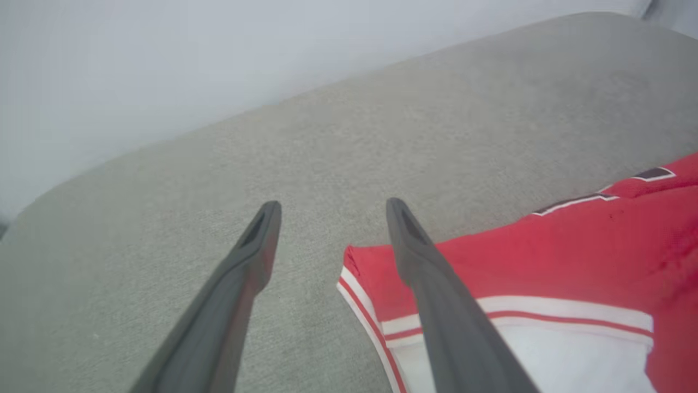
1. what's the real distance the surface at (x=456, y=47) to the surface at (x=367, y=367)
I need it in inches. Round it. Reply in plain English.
Around 18 inches, point to point.
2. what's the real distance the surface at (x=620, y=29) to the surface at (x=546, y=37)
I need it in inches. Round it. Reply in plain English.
Around 6 inches, point to point.
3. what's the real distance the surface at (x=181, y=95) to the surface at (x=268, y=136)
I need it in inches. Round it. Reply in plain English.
Around 12 inches, point to point.
